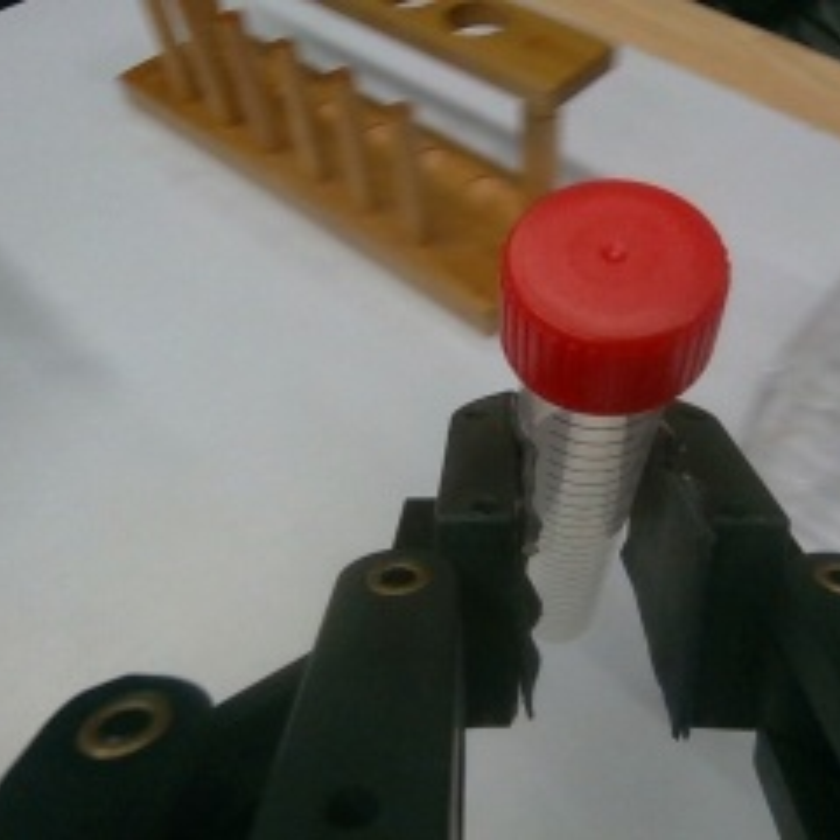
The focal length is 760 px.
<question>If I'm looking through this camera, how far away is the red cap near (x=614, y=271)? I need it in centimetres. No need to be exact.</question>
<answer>About 6 cm.</answer>
